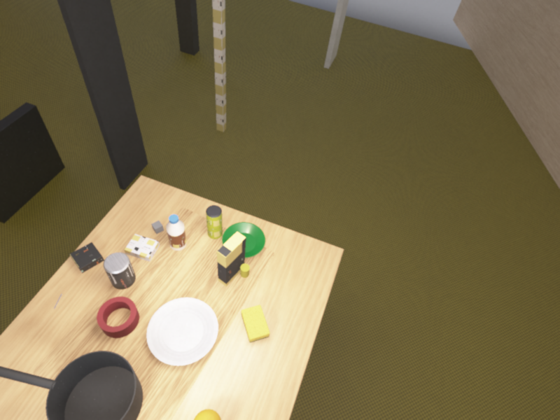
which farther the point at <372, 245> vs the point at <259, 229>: The point at <372, 245>
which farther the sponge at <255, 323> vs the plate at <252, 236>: The plate
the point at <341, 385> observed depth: 2.0 meters
